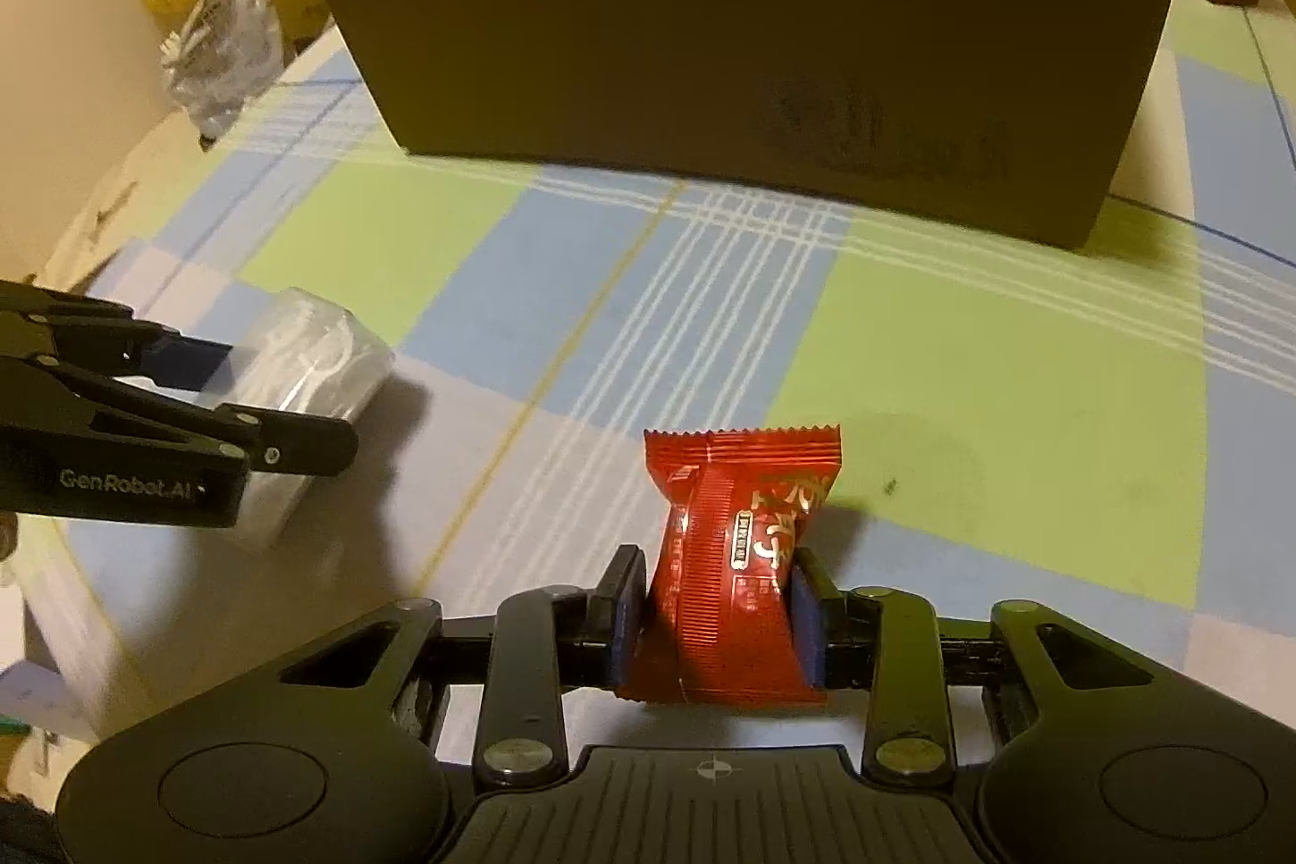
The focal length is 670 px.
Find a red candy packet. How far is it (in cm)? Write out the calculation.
Location: (742, 492)
Endpoints: (720, 703), (740, 431)
Size in the image = sqrt((740 - 720)**2 + (703 - 431)**2) = 273 px
Physical size ~ 5.5 cm
Distance from the camera = focal length * physical size / size in the image = 670 * 5.5 / 273 = 13.5 cm
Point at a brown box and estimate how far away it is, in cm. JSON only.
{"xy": [881, 8], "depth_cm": 17.5}
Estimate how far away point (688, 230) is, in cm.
25.4
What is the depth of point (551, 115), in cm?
26.2
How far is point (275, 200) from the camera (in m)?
0.32
